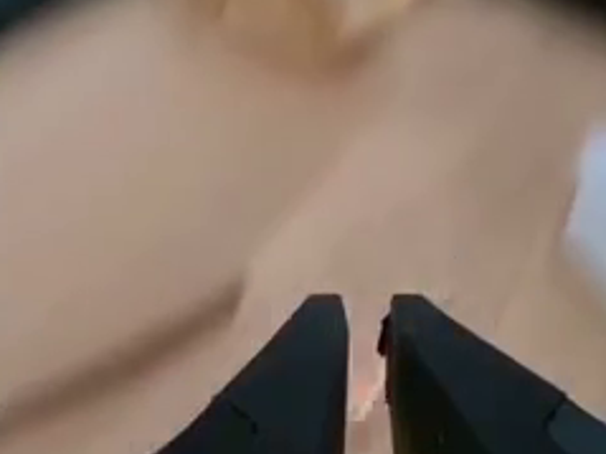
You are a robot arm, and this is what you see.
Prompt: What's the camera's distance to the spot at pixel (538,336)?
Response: Approximately 32.3 centimetres.

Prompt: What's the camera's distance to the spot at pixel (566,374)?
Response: Approximately 31.3 centimetres.

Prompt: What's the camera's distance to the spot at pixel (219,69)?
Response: Approximately 39.6 centimetres.

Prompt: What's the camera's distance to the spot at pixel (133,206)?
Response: Approximately 32.0 centimetres.

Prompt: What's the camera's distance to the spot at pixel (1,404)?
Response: Approximately 24.9 centimetres.

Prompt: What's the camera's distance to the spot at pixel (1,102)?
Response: Approximately 34.3 centimetres.

